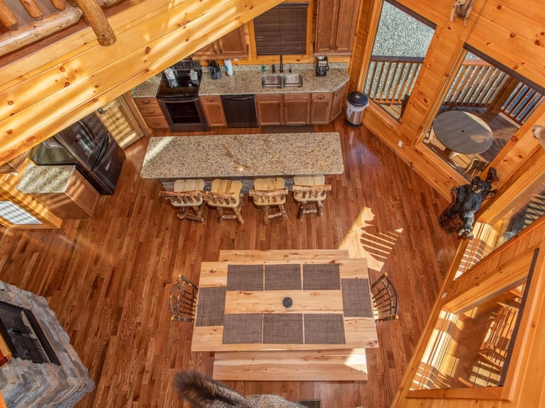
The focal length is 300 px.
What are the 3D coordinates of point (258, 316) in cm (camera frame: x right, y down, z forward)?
(-14, 119, 312)

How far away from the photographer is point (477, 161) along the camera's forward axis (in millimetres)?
4804

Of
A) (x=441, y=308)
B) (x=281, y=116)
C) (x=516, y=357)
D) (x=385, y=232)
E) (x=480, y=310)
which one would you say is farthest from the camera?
(x=281, y=116)

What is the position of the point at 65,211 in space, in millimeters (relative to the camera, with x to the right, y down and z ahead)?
(-3295, 121, 4829)

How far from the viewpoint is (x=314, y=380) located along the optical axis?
10.7 feet

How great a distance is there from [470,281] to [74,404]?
15.8ft

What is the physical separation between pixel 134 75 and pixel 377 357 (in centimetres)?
407

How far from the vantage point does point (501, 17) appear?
9.69ft

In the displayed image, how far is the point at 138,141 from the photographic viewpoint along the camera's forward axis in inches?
231

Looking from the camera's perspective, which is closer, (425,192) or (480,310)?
(480,310)

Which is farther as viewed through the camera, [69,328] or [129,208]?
[129,208]

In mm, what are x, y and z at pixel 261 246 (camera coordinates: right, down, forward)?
(-159, 661, 4563)

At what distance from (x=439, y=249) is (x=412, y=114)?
7.02 ft

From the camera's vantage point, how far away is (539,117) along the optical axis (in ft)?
9.83

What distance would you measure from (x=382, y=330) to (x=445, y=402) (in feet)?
5.21

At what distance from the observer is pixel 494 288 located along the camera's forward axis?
2712mm

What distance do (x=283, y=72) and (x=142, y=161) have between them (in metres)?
3.07

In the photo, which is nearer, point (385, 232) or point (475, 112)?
point (385, 232)

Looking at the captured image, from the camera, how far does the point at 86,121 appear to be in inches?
179

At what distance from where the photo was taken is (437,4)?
355cm

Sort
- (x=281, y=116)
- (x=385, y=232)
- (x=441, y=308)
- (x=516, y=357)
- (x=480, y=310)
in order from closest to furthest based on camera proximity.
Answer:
(x=516, y=357) < (x=480, y=310) < (x=441, y=308) < (x=385, y=232) < (x=281, y=116)

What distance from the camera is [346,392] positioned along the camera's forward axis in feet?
11.4

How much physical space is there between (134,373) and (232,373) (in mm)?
1344
